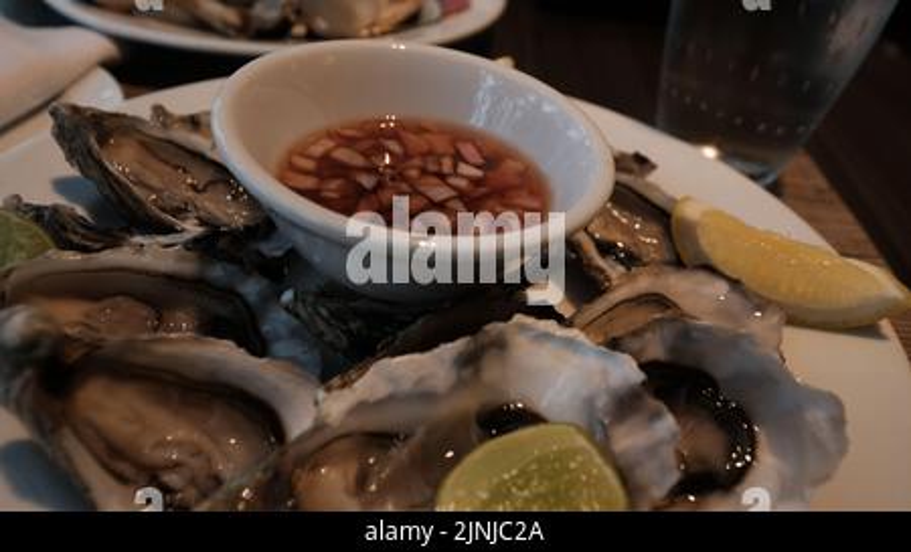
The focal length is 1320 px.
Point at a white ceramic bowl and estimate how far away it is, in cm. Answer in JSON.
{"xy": [403, 94], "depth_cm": 32.9}
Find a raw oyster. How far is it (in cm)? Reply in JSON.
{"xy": [462, 413], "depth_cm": 25.8}
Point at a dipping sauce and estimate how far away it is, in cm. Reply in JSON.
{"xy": [413, 170], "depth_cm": 31.2}
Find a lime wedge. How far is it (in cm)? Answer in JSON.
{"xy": [535, 474], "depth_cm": 24.1}
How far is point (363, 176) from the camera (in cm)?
30.6
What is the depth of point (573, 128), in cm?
30.7
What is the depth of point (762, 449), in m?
0.265
